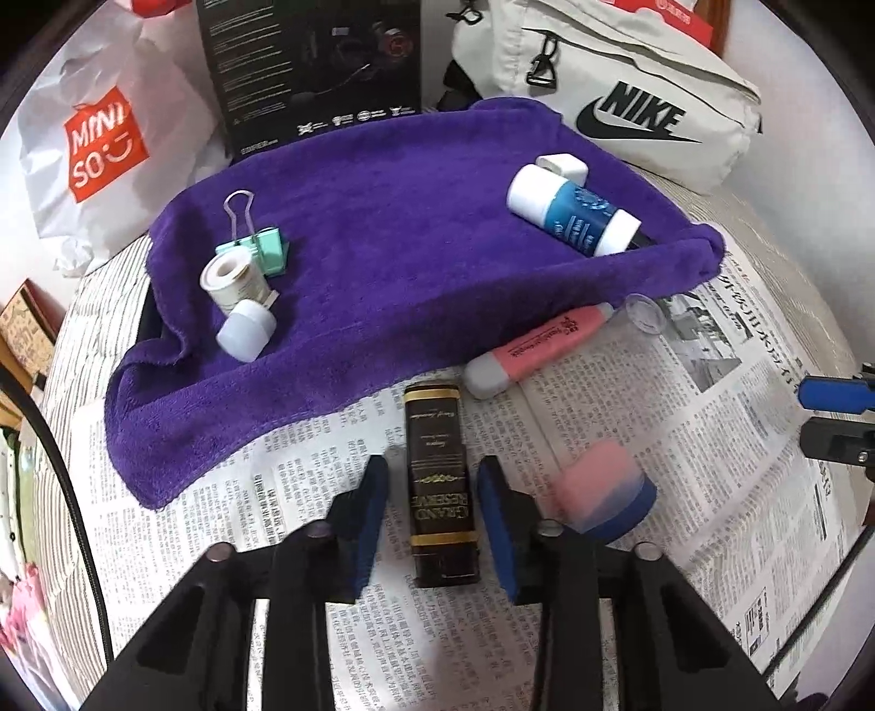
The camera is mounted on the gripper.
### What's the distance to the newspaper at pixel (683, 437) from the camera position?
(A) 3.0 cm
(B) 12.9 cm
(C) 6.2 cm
B

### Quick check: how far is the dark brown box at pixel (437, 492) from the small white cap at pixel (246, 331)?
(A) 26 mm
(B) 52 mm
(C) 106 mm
C

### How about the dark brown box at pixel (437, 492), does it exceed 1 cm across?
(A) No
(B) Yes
B

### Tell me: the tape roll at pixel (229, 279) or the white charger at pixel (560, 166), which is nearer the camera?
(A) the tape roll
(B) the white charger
A

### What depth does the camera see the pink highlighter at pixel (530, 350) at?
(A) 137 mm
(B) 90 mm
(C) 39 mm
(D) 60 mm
A

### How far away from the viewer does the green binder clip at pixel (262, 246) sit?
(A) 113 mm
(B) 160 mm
B

